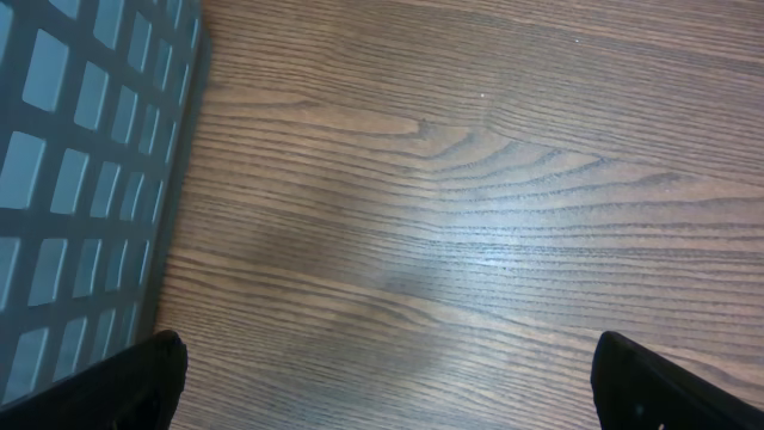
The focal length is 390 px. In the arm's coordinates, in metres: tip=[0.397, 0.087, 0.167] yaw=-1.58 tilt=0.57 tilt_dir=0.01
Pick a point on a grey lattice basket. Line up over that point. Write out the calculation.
Grey lattice basket: at (104, 59)
Spot straight below the gripper: (386, 294)
Error right in the picture ≈ -0.120 m
Error up in the picture ≈ 0.106 m
Picture right, in the arm's axes = (cos(yaw), sin(yaw)) = (cos(-1.58), sin(-1.58)) = (-0.009, -1.000)
Picture up, in the arm's axes = (-sin(yaw), cos(yaw)) = (1.000, -0.009)
Move = error right * picture right + error up * picture up = -0.120 * (-0.009, -1.000) + 0.106 * (1.000, -0.009) = (0.107, 0.119) m
Target = tip + move = (0.397, 0.087) + (0.107, 0.119) = (0.504, 0.206) m
Distance to move = sqrt(0.107^2 + 0.119^2) = 0.160 m
Already lined up (within 0.02 m)? 0.160 >= 0.02, so no
